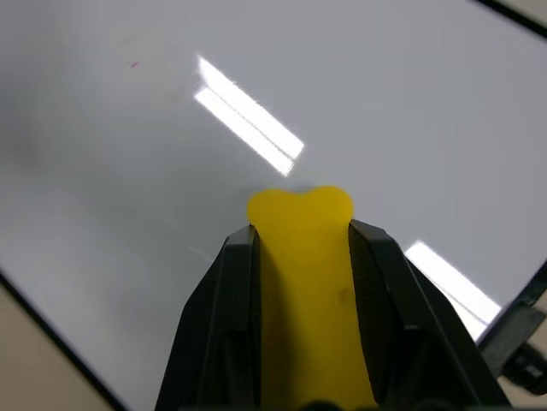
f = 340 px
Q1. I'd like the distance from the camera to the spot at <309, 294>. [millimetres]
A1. 91 millimetres

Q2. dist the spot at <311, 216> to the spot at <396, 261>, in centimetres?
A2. 3.1 centimetres

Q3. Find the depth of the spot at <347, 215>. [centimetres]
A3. 9.9 centimetres

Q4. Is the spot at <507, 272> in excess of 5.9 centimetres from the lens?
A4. yes

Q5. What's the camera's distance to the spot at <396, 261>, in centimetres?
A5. 7.3 centimetres

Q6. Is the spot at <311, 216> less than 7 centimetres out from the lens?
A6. no

